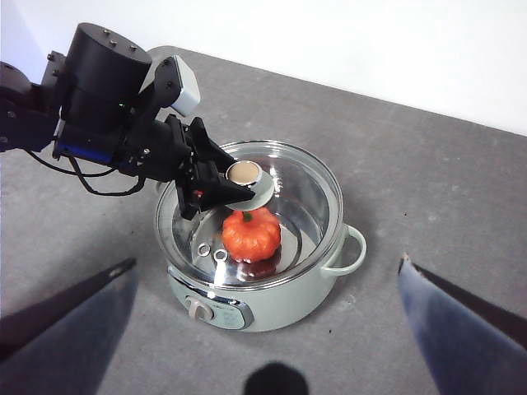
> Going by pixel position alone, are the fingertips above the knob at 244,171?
No.
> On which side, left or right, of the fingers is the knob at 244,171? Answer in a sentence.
In the photo, the knob at 244,171 is found to the left of the gripper.
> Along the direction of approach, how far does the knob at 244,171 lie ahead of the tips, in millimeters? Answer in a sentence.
For the fingertips to be even with the knob at 244,171, the arm must advance 304 millimeters.
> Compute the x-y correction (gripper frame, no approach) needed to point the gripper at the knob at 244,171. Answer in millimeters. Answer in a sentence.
The sideways and vertical offset from the gripper's axis to the knob at 244,171 is 30 millimeters to the left and 59 millimeters down.
